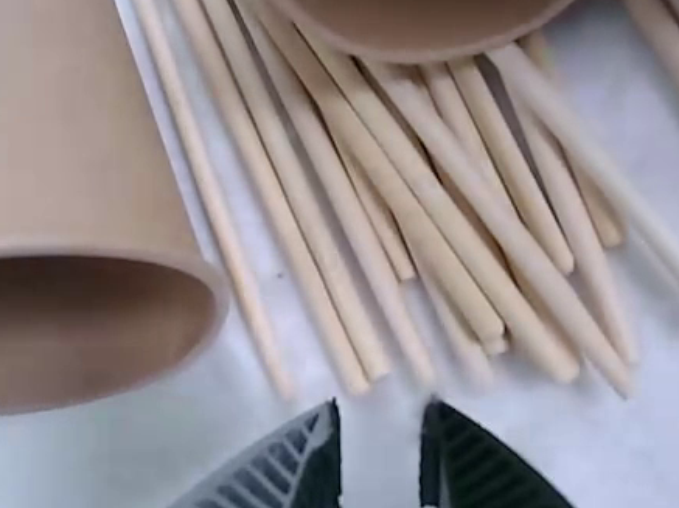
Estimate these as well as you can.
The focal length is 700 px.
need distance the point at (16, 226) to the point at (353, 179)
Use centimetres.
7.7cm

Let me know the depth of the tipped brown paper cup at (22, 159). Use centimetres.
10.3cm

How far apart, point to point, are the point at (268, 468) and the tipped brown paper cup at (22, 159)? Use centimetres.
5.8cm

What's the camera's distance to the point at (55, 182)? Use centimetres.
10.4cm

Estimate the true distance between the point at (30, 93) and the point at (393, 55). Use centimetres.
6.9cm

Compute the depth difference, the point at (353, 179) minus the point at (254, 499). Use centimetres.
5.6cm

